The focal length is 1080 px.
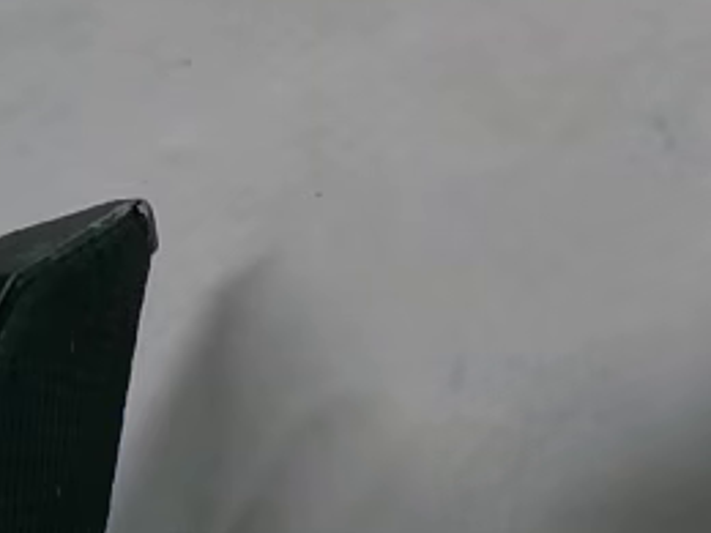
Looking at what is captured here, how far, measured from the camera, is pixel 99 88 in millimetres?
157

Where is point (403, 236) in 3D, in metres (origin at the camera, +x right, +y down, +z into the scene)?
(0.006, -0.004, 0.125)

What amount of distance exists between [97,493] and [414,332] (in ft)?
0.132

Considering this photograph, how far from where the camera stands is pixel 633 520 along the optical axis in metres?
0.098

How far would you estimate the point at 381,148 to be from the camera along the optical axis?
0.443ft

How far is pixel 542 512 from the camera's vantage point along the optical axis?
0.101 metres

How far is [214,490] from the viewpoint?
0.362 feet

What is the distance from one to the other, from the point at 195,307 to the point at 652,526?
56 millimetres

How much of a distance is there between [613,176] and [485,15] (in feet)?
0.118

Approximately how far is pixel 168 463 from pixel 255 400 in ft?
0.035

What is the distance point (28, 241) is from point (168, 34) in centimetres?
8.0

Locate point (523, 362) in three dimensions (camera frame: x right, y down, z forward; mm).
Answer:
(17, 10, 111)

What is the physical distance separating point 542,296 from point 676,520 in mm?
28

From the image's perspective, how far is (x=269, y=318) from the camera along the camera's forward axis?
123 mm

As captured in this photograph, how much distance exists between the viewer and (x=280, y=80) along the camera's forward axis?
0.486 feet

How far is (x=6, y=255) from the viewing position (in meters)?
0.084

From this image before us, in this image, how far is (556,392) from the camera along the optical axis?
0.354 feet

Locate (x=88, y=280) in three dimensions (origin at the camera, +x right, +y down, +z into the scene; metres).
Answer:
(-0.021, 0.001, 0.089)
